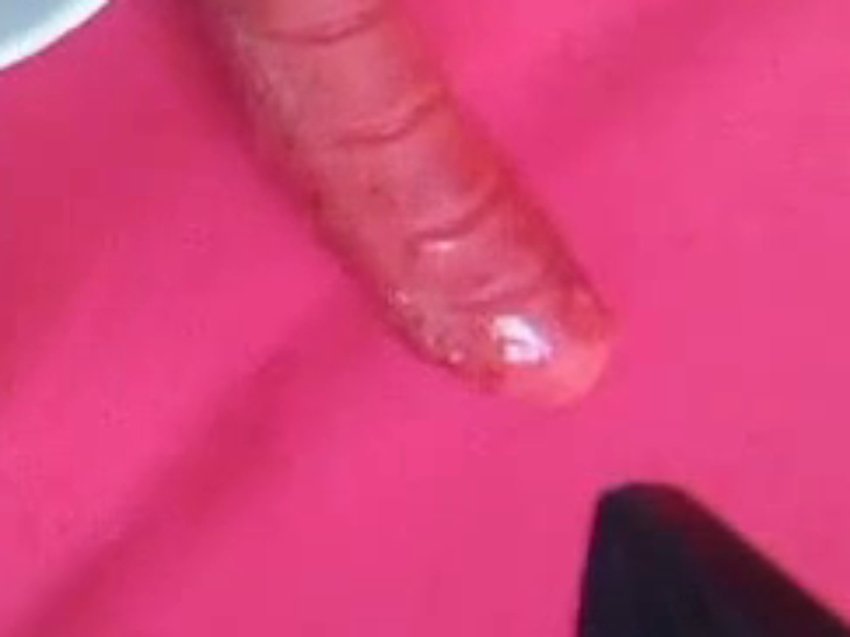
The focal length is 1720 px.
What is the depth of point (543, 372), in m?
0.24
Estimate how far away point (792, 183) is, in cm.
24.6
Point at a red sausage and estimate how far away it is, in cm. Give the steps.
Location: (428, 211)
Opposite edges: (295, 181), (448, 88)
Size in pixels = √((448 - 295)² + (181 - 88)²) = 179 px
Real size ≈ 2.5 cm
Depth = focal length · real size / size in pixels = 1720 · 2.5 / 179 = 24.0 cm
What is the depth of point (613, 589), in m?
0.11
